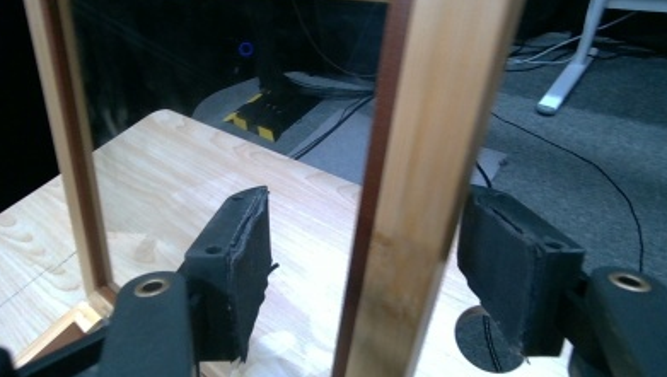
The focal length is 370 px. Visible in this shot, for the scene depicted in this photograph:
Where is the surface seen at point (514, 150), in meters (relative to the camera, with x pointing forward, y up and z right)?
(1.297, 0.132, 0.635)

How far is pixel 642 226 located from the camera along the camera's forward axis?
40.21 inches

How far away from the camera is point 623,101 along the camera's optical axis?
138.2 cm

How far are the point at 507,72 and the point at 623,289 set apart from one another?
1.81 metres

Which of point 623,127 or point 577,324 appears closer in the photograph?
point 577,324

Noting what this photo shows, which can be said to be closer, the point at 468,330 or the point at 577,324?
the point at 577,324

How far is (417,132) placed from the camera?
0.08 m

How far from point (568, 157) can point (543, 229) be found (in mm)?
1382

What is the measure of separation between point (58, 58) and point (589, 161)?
142.0 centimetres

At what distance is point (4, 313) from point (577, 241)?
1.20m

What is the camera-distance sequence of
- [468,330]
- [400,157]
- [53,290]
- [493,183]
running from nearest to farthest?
[400,157] < [468,330] < [53,290] < [493,183]

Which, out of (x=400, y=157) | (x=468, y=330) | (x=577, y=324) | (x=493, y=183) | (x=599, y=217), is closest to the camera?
(x=577, y=324)

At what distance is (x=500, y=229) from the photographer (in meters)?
0.08

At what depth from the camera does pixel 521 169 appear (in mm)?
1235

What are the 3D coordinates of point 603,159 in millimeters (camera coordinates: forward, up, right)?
(1205, 95, 883)

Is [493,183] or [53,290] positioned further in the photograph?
[493,183]

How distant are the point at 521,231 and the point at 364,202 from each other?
0.04m

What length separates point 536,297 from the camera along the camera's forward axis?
0.229 feet

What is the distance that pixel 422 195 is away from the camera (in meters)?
0.08

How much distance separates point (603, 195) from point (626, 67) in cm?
77.6

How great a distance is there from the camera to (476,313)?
285 mm

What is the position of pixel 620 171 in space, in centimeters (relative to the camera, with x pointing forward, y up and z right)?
(116.2, 5.4, 90.6)

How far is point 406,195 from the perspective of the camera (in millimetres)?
89
